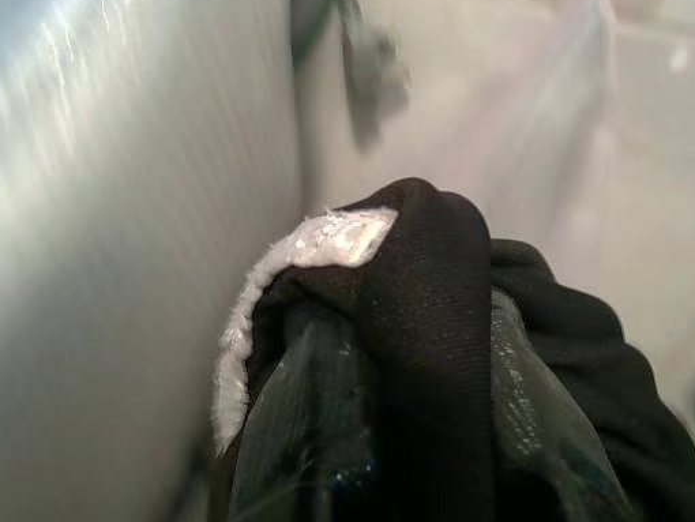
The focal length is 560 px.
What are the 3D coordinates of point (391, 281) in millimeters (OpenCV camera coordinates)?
(6, 3, 74)

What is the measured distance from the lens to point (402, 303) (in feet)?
0.236

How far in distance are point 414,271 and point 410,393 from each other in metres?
0.016

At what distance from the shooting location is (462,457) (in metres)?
0.064

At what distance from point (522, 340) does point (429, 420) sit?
21 millimetres

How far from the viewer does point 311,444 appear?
0.064 metres

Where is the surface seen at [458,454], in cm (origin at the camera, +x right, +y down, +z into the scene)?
(1.3, 2.2, 6.4)

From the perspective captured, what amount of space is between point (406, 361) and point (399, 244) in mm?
17

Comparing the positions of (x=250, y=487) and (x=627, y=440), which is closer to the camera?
(x=250, y=487)

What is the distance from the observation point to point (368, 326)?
7.4cm

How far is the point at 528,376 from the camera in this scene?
0.071m

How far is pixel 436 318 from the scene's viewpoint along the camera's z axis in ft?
0.229

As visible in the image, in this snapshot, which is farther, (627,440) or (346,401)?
(627,440)

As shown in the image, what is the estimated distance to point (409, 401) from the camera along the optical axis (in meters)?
0.067

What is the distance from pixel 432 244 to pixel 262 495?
0.127 feet

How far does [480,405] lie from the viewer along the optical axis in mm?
66

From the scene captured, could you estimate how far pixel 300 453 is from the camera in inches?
2.53

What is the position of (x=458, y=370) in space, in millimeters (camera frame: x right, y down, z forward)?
(13, 13, 67)

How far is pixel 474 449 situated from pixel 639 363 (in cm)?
7.2
